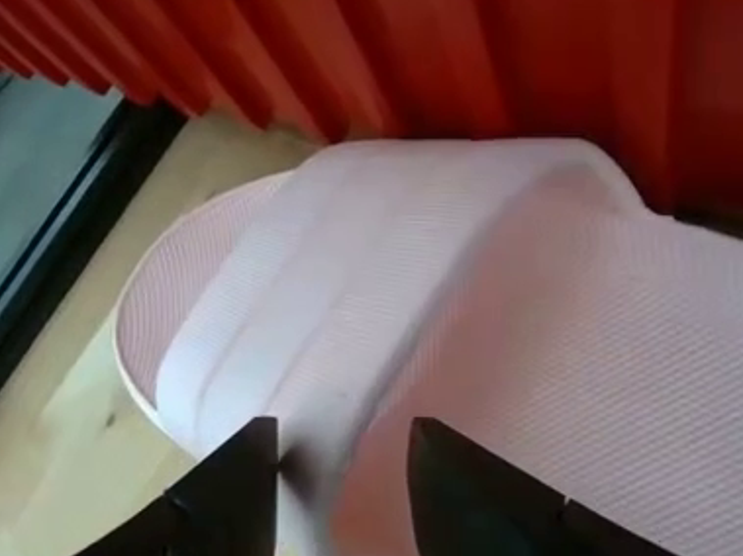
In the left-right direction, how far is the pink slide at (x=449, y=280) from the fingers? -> right by 0.7 inches
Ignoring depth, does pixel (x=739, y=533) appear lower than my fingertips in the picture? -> yes
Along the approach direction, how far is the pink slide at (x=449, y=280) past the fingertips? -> 0.4 inches
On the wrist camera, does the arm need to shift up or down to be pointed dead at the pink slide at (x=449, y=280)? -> up
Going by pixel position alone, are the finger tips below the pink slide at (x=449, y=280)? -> yes
